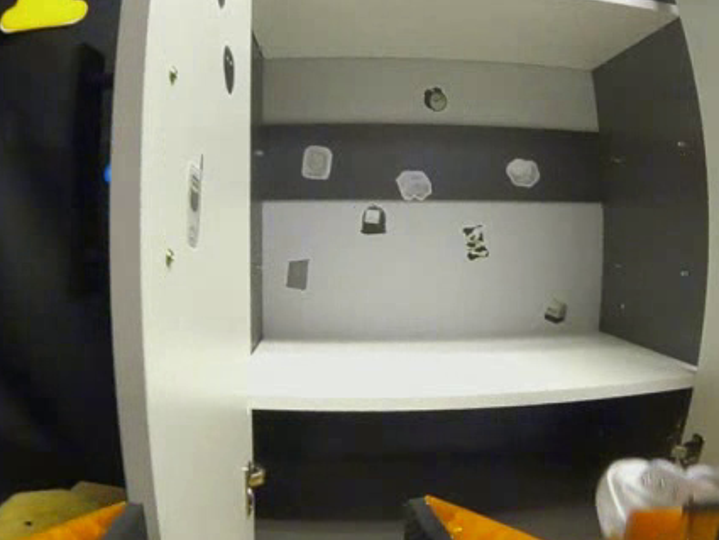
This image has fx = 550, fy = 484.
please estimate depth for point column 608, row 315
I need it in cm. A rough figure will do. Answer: 72
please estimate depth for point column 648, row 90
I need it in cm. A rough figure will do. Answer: 57
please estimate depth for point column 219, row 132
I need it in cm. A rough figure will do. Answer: 33
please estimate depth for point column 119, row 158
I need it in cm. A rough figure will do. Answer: 20
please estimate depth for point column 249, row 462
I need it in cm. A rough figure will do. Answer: 45
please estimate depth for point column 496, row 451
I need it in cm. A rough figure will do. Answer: 73
